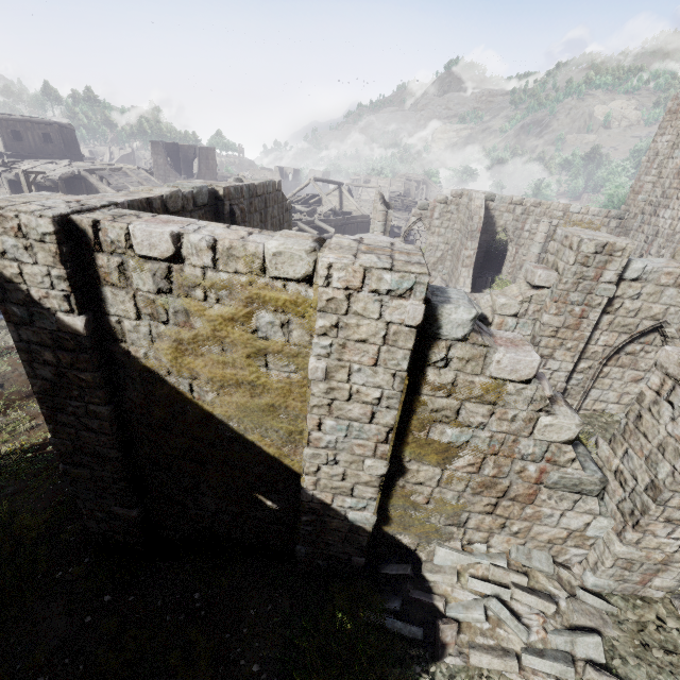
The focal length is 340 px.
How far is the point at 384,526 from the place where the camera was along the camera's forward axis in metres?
6.49

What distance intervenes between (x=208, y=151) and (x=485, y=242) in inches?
1667

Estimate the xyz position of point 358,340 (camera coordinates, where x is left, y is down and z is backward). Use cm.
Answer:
(-24, 1, -438)

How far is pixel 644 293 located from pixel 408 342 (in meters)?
8.44

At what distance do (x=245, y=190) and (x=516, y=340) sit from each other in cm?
916

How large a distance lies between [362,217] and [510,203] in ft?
62.5

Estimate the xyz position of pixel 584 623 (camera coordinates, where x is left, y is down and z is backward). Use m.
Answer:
(-4.07, 4.70, -5.64)

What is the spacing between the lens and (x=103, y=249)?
15.2 ft

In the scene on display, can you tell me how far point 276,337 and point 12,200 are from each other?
4024mm

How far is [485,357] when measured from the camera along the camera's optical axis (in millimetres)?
4652

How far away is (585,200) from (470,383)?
82.0 m

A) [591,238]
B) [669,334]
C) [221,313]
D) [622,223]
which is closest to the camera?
[221,313]

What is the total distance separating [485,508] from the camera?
237 inches

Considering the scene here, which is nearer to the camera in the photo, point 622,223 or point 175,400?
point 175,400

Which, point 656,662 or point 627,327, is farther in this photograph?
point 627,327

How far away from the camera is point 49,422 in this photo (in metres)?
6.00

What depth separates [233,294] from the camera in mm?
4676

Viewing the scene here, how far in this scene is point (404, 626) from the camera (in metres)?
5.86

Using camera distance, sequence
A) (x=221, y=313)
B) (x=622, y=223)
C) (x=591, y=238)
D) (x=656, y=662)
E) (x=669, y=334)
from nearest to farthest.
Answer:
(x=221, y=313)
(x=656, y=662)
(x=591, y=238)
(x=669, y=334)
(x=622, y=223)

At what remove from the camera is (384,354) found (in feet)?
14.5

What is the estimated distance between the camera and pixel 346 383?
15.4ft

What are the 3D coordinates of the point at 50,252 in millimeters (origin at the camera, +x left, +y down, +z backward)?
(3779, -1144, -4438)

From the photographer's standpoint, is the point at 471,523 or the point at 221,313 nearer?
the point at 221,313
